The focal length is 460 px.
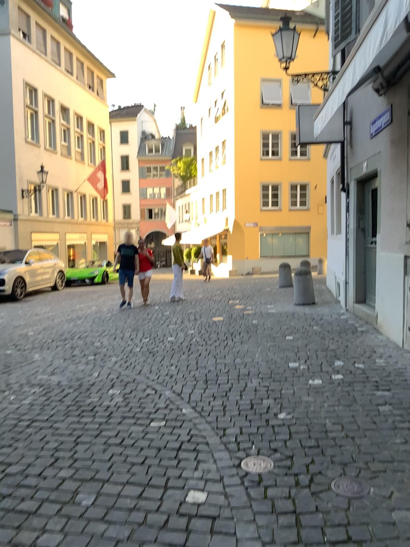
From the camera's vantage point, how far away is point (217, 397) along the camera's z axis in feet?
11.9

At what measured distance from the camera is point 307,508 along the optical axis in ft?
6.95

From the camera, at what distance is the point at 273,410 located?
10.8 ft

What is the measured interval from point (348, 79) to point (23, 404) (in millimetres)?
3664

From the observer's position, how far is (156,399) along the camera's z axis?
11.8ft

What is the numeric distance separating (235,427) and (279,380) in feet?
3.33

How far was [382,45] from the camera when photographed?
2.68 m

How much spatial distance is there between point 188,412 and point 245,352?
1712 millimetres

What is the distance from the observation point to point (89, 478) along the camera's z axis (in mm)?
2396

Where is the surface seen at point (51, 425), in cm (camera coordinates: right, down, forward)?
(-104, 107, 310)

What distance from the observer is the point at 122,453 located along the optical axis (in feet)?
8.81

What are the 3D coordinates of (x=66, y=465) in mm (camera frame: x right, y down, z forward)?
(-767, 1102, 2531)

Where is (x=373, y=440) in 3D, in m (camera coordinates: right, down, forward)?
(1.02, 1.04, 2.74)

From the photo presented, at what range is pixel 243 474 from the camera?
8.04 ft

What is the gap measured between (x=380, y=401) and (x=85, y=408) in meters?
2.18

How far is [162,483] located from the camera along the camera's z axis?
237 centimetres
